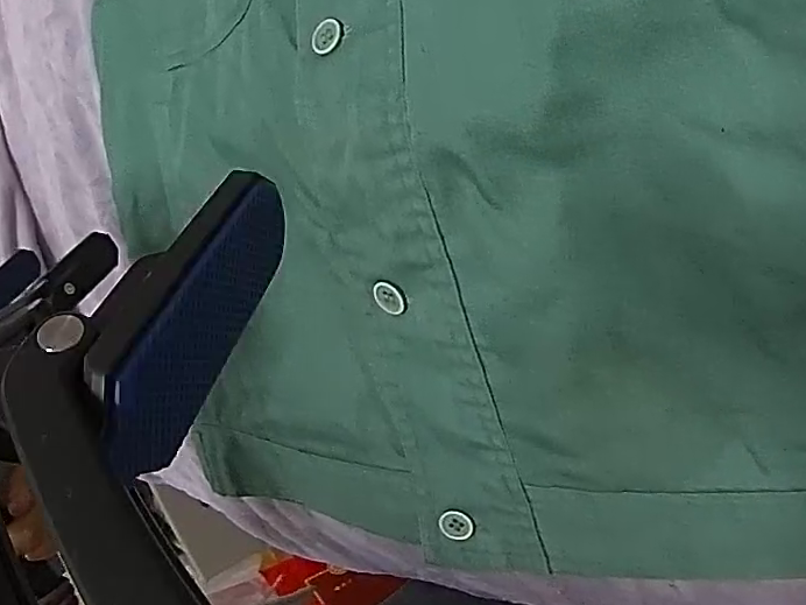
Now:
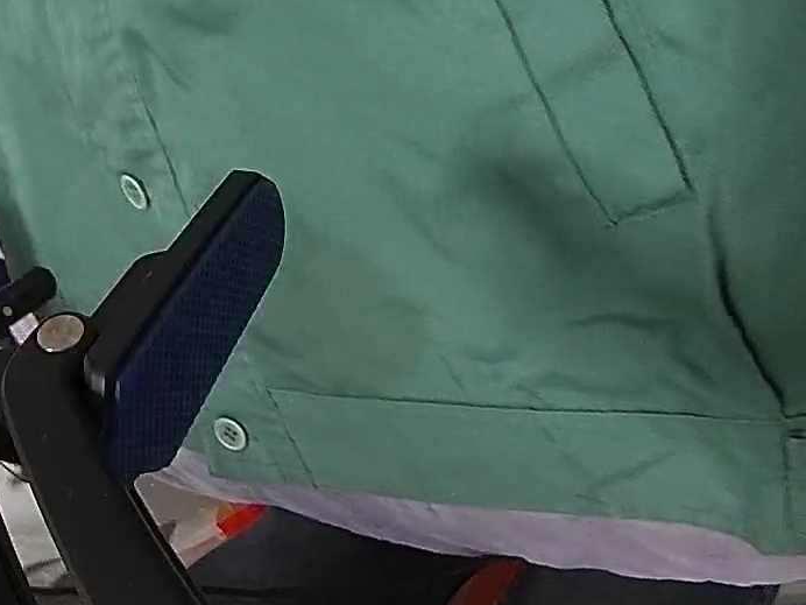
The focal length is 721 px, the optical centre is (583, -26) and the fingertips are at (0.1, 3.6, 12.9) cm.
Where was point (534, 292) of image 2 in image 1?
out of view
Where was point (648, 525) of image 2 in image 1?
out of view
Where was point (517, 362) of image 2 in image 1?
out of view
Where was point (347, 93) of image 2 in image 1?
[723, 230]
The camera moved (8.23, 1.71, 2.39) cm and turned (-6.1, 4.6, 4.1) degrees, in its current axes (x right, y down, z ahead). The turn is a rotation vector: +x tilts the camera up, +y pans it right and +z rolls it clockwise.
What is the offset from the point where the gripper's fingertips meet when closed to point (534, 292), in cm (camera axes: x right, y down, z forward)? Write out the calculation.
Match in image 1: out of view, so can't triangulate
Estimated depth ≈ 14.7 cm
Right of the camera ≈ -1.1 cm
Down from the camera ≈ 7.0 cm
From the fingertips = (right, down, depth) − fingertips = (-1.1, 7.0, 14.7) − (0.1, 3.6, 12.9) = (-1.2, 3.4, 1.8) cm
Between the fingers? no
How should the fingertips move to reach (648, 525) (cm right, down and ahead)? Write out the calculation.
Match in image 1: out of view, so can't triangulate
Estimated depth ≈ 15.8 cm
Right of the camera ≈ 1.8 cm
Down from the camera ≈ 15.4 cm
From the fingertips = (right, down, depth) − fingertips = (1.8, 15.4, 15.8) − (0.1, 3.6, 12.9) = (1.7, 11.8, 2.9) cm
Between the fingers? no
